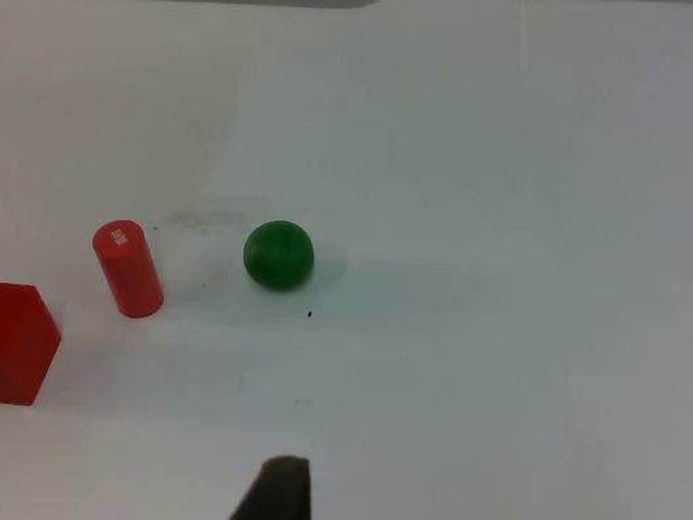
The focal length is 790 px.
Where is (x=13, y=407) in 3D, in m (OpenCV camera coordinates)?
(-0.189, 0.084, 0.451)

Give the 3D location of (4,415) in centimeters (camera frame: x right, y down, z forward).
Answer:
(-19.3, 8.8, 44.8)

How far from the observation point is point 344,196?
56.9 cm

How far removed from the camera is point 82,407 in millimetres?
451

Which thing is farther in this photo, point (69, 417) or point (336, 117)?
point (336, 117)

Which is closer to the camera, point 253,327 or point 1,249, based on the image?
point 253,327

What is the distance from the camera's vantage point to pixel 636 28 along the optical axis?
0.710 metres

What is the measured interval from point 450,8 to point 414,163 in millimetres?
216

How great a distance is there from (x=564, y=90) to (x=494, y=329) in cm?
25.6

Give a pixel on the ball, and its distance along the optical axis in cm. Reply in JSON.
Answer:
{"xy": [279, 256], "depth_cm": 48.6}

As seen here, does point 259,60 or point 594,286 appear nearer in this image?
point 594,286

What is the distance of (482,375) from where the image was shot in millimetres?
463

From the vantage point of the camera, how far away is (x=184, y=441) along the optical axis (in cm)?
43.6

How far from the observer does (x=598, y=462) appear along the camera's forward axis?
1.394 ft

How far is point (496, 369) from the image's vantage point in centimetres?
46.6

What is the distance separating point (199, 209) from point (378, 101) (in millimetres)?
178

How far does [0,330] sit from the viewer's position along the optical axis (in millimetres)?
427

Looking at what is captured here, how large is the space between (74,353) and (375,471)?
0.641 feet
